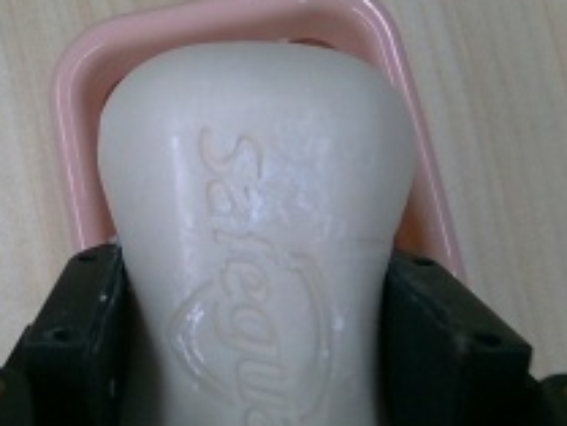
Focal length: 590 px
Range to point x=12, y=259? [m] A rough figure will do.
~0.16 m

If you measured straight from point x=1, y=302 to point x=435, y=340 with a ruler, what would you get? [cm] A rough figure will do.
~13 cm

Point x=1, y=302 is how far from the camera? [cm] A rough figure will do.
~15 cm

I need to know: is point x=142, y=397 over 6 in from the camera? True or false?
False

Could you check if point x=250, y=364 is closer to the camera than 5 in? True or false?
True

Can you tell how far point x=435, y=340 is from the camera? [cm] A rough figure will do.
~7 cm

